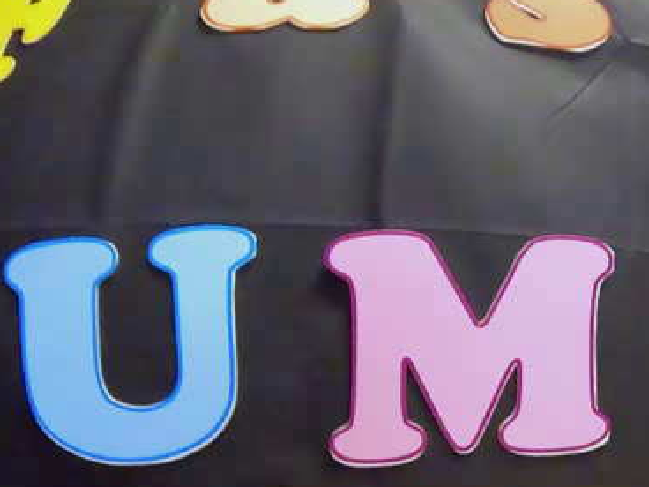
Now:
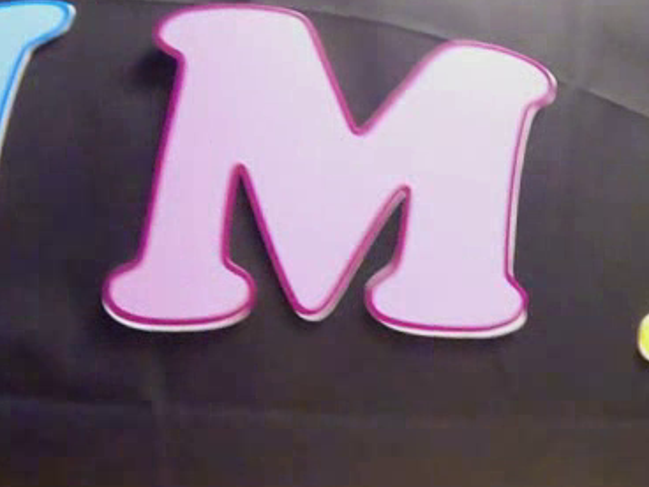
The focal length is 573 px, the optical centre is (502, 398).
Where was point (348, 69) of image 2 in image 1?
[463, 274]
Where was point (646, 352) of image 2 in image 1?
out of view
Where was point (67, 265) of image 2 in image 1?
[294, 423]
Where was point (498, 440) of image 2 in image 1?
out of view
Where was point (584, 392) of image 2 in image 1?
out of view
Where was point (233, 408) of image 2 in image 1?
out of view
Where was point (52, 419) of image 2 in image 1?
out of view
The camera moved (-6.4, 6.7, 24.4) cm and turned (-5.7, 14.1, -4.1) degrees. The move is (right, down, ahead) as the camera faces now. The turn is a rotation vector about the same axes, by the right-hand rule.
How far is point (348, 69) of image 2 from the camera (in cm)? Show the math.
Match in image 1: (463, 274)
Lens distortion: too large to triangulate
Depth by eye ≈ 39.4 cm
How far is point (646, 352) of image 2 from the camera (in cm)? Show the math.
Match in image 1: out of view, so can't triangulate
Depth by eye ≈ 61.9 cm
